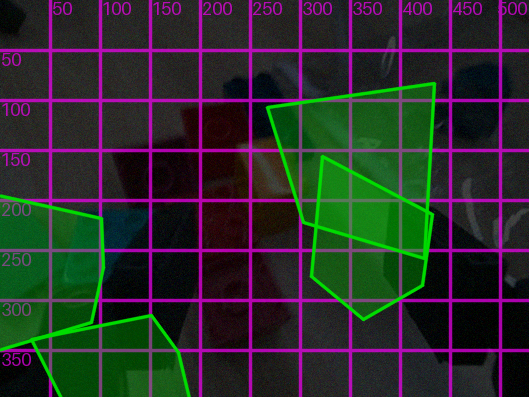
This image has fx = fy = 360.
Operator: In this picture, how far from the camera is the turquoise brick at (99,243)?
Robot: Approximately 0.140 meters.
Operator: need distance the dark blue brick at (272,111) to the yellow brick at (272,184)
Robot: Approximately 0.068 meters.
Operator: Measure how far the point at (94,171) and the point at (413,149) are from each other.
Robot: Approximately 0.174 meters.
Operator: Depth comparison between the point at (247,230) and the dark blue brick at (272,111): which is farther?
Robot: The dark blue brick at (272,111).
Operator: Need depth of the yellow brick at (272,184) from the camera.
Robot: Approximately 0.147 meters.
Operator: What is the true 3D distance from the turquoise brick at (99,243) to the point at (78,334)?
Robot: Approximately 0.091 meters.
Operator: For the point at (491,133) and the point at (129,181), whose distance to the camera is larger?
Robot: The point at (491,133).
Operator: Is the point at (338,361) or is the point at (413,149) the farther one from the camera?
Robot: The point at (413,149).
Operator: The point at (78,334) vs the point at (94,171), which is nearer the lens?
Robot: The point at (78,334).
